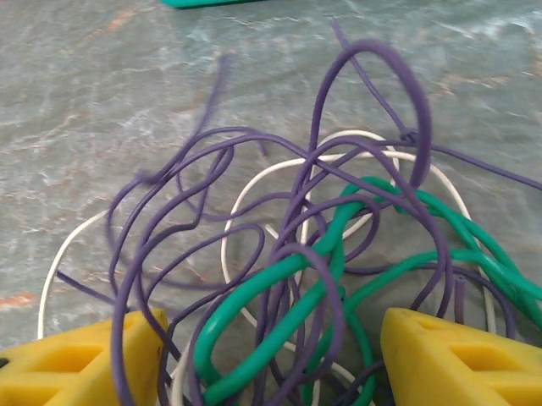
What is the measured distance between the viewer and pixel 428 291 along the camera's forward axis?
0.095 metres

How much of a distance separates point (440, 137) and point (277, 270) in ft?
0.281

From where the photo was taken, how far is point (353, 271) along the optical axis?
0.351 feet

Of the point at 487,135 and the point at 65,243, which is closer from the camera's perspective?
the point at 487,135

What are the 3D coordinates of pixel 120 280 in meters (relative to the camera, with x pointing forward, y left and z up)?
(0.131, 0.061, -0.032)

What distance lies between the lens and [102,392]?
0.061 m

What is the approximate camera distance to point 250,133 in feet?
0.463

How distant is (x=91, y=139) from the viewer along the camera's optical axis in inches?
6.62

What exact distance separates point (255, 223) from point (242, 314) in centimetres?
3.3

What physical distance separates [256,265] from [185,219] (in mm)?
37

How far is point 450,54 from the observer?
13.0cm

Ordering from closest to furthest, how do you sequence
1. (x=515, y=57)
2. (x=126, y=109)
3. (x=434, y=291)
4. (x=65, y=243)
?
(x=434, y=291) < (x=515, y=57) < (x=65, y=243) < (x=126, y=109)

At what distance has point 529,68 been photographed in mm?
118

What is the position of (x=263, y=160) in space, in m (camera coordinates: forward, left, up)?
(0.134, 0.004, 0.016)

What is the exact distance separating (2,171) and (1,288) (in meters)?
0.069

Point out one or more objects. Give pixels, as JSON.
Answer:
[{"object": "tangled cables", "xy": [296, 254]}, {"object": "white cable", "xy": [246, 186]}, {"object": "thicker green cable", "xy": [256, 282]}]

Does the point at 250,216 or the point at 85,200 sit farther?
the point at 85,200

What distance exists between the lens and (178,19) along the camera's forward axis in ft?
0.614
